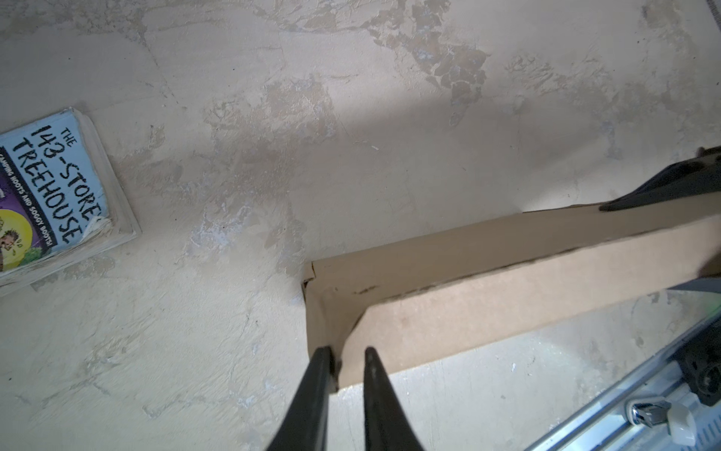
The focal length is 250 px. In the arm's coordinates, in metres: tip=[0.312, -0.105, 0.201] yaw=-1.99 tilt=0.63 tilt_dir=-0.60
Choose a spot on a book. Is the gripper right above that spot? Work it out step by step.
Book: pixel (66, 213)
Spot straight below the gripper: (320, 295)
Gap right in the image ≈ -0.229 m
Gap up in the image ≈ 0.074 m
Image right, in the arm's axes = (cos(yaw), sin(yaw)) = (cos(-1.99), sin(-1.99)) = (-0.407, -0.913)
Image up, in the arm's axes = (-sin(yaw), cos(yaw)) = (0.913, -0.407)
Move = gap right × image right + gap up × image up = -0.229 × (-0.407, -0.913) + 0.074 × (0.913, -0.407) = (0.161, 0.179) m
Goal = tip + move = (0.312, -0.105) + (0.161, 0.179) = (0.473, 0.074) m
Length of the move = √(0.161² + 0.179²) = 0.241 m
Lined up (within 0.02 m)? 0.241 ≥ 0.02, so no
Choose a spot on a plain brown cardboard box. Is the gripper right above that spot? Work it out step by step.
Plain brown cardboard box: pixel (464, 287)
Spot straight below the gripper: (320, 295)
Gap right in the image ≈ 0.065 m
Gap up in the image ≈ 0.023 m
Image right, in the arm's axes = (cos(yaw), sin(yaw)) = (cos(-1.99), sin(-1.99)) = (-0.407, -0.913)
Image up, in the arm's axes = (-sin(yaw), cos(yaw)) = (0.913, -0.407)
Move = gap right × image right + gap up × image up = 0.065 × (-0.407, -0.913) + 0.023 × (0.913, -0.407) = (-0.005, -0.069) m
Goal = tip + move = (0.312, -0.105) + (-0.005, -0.069) = (0.307, -0.174) m
Length of the move = √((-0.005)² + (-0.069)²) = 0.069 m
Lined up (within 0.02 m)? 0.069 ≥ 0.02, so no
